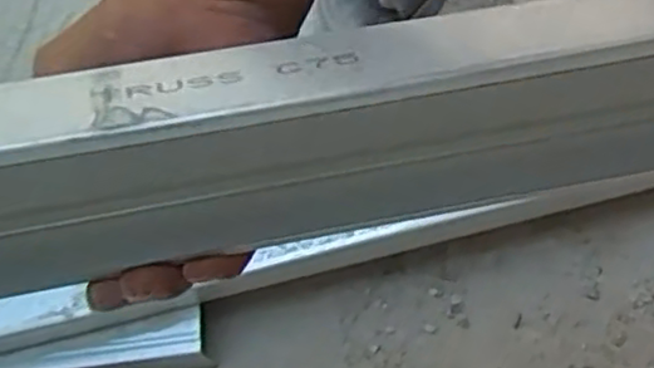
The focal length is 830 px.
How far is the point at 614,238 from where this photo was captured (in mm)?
700

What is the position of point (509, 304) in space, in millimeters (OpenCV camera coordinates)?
(156, 104, 697)

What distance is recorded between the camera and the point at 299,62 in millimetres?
287

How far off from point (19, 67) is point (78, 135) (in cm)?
66.3

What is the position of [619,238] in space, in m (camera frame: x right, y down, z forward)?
(0.256, 0.047, 0.701)

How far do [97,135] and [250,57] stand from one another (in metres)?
0.056

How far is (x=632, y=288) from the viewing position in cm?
68.1

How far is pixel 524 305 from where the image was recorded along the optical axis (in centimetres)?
69.4

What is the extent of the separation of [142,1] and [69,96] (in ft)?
0.167

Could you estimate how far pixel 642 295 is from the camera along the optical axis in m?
0.678

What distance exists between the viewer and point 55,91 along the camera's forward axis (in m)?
0.288

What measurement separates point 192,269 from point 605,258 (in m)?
0.471

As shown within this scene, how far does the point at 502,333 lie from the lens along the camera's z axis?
0.689 meters

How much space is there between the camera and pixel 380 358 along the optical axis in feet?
2.288

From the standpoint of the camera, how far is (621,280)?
0.686 meters

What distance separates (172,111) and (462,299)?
0.476m

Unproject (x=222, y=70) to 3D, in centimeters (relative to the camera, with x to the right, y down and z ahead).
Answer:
(-3.4, -3.7, 28.8)
